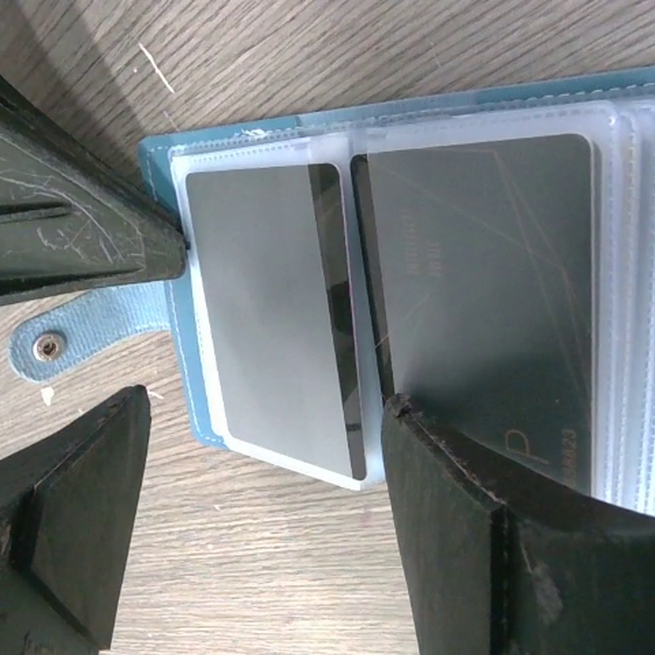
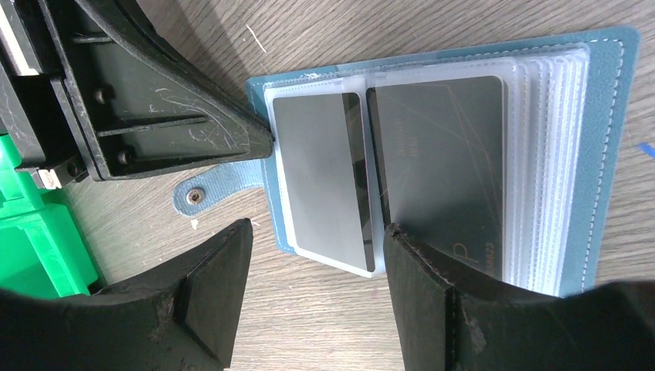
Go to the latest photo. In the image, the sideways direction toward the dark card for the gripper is right.
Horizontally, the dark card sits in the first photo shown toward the right.
